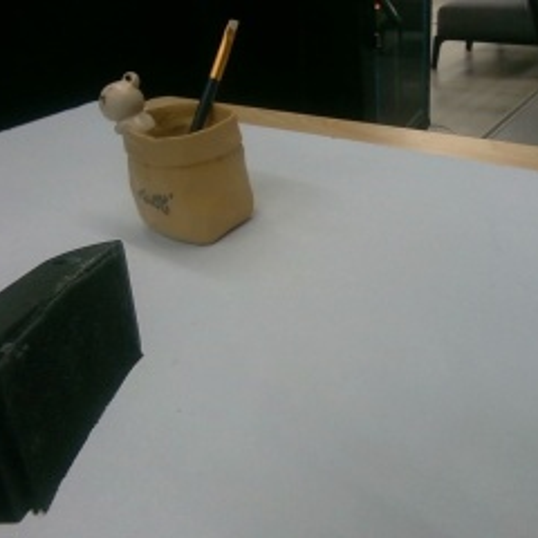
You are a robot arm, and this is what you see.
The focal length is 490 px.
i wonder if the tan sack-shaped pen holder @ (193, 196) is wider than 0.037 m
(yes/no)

yes

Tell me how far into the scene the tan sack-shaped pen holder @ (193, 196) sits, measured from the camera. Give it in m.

The z-distance from the camera to the tan sack-shaped pen holder @ (193, 196) is 0.311 m.

